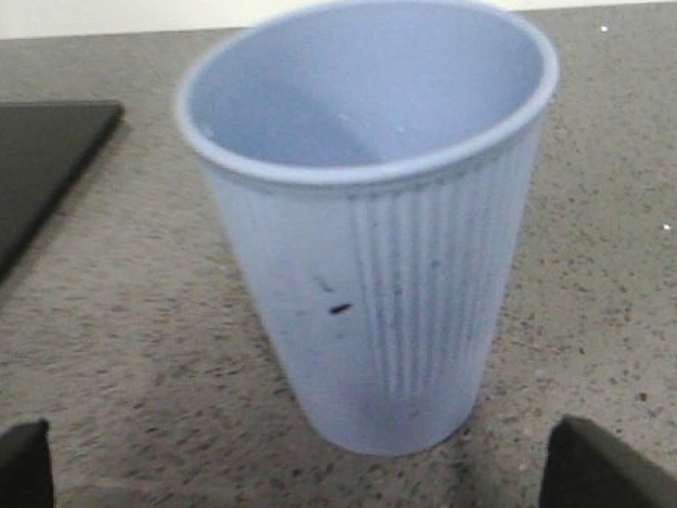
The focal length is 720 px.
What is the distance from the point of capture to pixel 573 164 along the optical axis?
1.012 ft

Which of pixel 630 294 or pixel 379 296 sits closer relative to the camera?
pixel 379 296

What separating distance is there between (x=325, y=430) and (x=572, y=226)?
0.129 metres

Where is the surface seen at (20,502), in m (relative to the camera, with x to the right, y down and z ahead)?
(-0.041, 0.032, 0.091)

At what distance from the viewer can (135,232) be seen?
0.308 metres

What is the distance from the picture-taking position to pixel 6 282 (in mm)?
290

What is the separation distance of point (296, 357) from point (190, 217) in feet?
0.468

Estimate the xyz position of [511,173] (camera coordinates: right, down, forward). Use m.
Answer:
(0.034, -0.016, 0.146)

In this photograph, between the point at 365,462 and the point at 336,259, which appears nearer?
the point at 336,259

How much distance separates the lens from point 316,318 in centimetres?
16.4

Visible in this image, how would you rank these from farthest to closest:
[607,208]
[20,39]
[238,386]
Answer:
[20,39]
[607,208]
[238,386]

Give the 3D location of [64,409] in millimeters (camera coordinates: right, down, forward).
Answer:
(-90, 51, 235)

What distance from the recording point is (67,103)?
388 millimetres

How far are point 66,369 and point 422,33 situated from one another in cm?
16.2

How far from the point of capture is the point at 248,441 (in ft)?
0.714

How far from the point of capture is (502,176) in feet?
0.471

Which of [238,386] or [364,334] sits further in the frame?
[238,386]

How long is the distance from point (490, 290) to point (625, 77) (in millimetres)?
229

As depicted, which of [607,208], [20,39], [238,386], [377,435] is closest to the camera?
[377,435]

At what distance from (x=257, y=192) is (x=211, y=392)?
112mm

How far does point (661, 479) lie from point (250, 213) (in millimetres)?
89

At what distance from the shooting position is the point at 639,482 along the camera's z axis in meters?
0.087

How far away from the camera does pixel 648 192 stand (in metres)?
0.289
